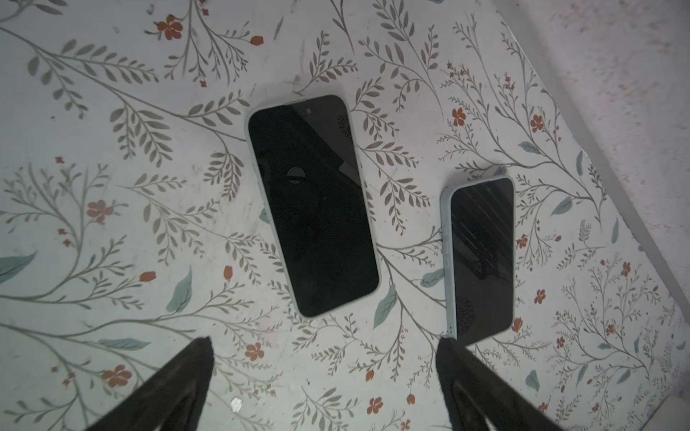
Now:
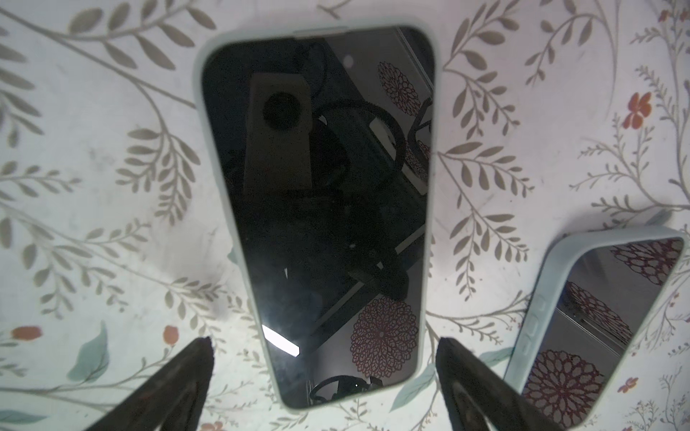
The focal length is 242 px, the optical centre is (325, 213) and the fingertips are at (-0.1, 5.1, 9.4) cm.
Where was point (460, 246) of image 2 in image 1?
[388, 199]
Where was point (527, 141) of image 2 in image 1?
[406, 138]
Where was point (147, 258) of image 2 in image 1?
[216, 222]
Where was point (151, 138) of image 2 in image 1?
[221, 156]
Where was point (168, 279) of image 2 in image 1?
[227, 234]
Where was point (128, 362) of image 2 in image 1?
[202, 295]
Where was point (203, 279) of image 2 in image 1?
[246, 232]
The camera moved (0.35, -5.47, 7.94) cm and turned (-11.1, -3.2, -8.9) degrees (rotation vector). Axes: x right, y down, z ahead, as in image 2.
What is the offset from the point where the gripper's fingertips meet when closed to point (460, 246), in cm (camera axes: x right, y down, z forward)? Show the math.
Same point in image 1: (388, 199)
Lens distortion: small
Corrected for the turn = (388, 199) rotated by (11.1, 3.2, 8.9) degrees = (410, 162)
Shift in y = 162 - 246 = -84 px
Pixels from centre = 162 - 213 = -51 px
Depth = (focal length · move down - pixels from centre · move ahead) / shift = (242 · (-5.47) - (-51) · 7.94) / (-84) = (-1323.74 - (-404.94)) / (-84) = -918.8 / (-84) = 10.9 cm
Right of the camera = (x - centre x) · depth / focal length = (460 - 325) · 10.9 / 242 = 6.1 cm
Down from the camera = (y - centre y) · depth / focal length = (246 - 213) · 10.9 / 242 = 1.5 cm
Offset = (right, down, depth) - fingertips = (6.1, 1.5, 10.9) - (-0.1, 5.1, 9.4) = (6.2, -3.6, 1.5) cm
If I closed now, would that point be between the fingertips? no
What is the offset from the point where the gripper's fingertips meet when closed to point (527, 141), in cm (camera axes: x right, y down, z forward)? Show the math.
Same point in image 1: (406, 138)
Lens distortion: small
Corrected for the turn = (406, 138) rotated by (11.1, 3.2, 8.9) degrees = (444, 97)
Shift in x = 444 - 527 = -83 px
Pixels from centre = 444 - 325 = 119 px
Depth = (focal length · move right - pixels from centre · move ahead) / shift = (242 · 0.35 - 119 · 7.94) / (-83) = (84.7 - 944.86) / (-83) = -860.16 / (-83) = 10.4 cm
Right of the camera ≈ 8.8 cm
Down from the camera ≈ -2.9 cm
Offset = (right, down, depth) - fingertips = (8.8, -2.9, 10.4) - (-0.1, 5.1, 9.4) = (8.9, -8.0, 1.0) cm
If I closed now, would that point be between the fingertips? no
